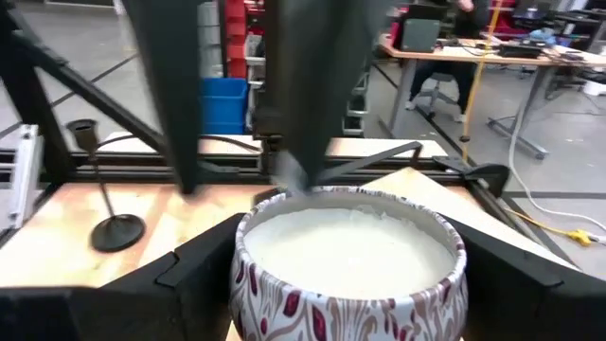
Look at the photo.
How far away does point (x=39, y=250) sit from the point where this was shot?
399 millimetres
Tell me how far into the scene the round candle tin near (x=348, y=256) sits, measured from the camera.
85 millimetres
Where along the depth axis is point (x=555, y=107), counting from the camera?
3518 millimetres
